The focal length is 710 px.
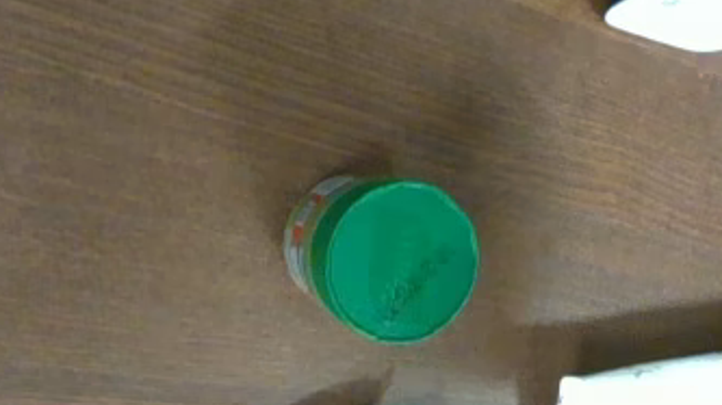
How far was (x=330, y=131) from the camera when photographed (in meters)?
0.36

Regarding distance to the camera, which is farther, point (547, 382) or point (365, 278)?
point (547, 382)

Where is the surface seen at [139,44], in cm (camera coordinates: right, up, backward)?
(-10.2, 7.3, -33.6)

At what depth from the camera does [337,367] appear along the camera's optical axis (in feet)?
1.21

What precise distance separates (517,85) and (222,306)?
0.20 metres

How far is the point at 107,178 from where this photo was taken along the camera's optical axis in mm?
334

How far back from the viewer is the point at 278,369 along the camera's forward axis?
360 millimetres

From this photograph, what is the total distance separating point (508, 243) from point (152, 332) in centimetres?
19.4

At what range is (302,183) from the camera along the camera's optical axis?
361mm

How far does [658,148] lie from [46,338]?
35.3 cm

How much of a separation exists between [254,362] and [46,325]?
96mm

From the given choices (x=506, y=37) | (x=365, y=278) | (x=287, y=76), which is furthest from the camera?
(x=506, y=37)

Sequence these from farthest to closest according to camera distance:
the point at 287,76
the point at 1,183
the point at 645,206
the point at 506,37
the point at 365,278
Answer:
the point at 645,206 → the point at 506,37 → the point at 287,76 → the point at 1,183 → the point at 365,278

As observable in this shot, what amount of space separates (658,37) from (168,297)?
12.48 inches

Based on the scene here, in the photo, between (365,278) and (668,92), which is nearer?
(365,278)

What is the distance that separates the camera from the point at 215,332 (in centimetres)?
35.0

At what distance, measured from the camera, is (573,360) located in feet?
1.35

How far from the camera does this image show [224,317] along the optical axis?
0.35 m

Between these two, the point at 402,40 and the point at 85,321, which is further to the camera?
the point at 402,40

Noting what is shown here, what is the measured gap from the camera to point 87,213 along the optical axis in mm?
332

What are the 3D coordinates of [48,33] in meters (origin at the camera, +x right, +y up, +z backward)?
(-0.138, 0.075, -0.324)

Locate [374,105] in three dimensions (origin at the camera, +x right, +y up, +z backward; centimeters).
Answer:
(0.8, 5.1, -37.0)

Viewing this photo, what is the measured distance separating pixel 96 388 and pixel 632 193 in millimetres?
314
